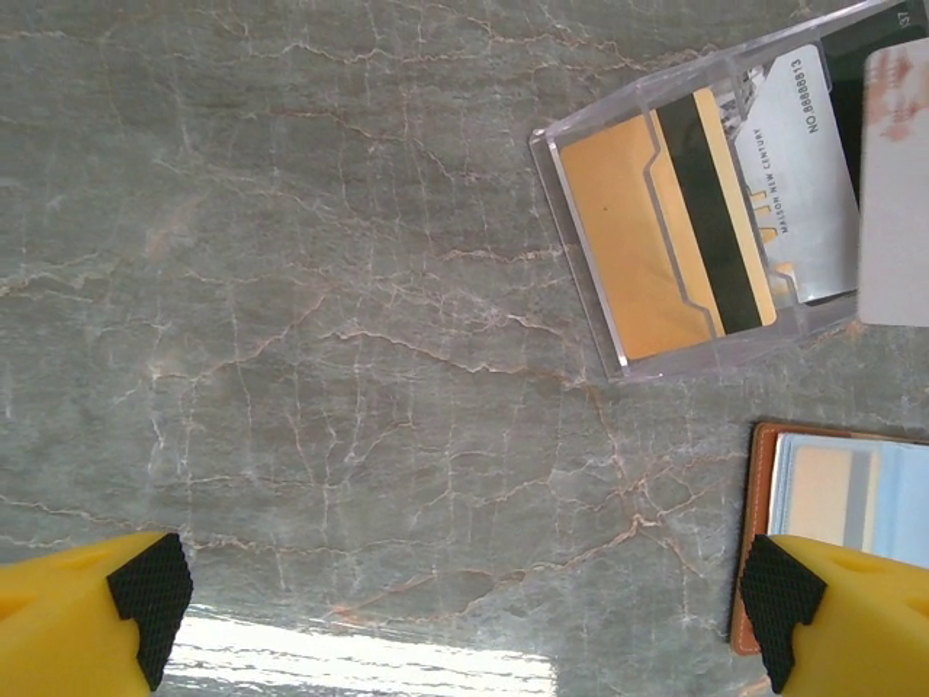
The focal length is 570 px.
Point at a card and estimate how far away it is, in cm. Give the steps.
Location: (894, 202)
Edge pixels: (894, 47), (894, 324)
Apparent size = 324 - 47 = 277 px
Actual size ≈ 8.3 cm
Depth = focal length · actual size / apparent size = 570 · 8.3 / 277 = 17.1 cm
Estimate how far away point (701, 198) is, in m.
0.201
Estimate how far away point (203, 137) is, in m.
0.185
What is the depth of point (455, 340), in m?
0.213
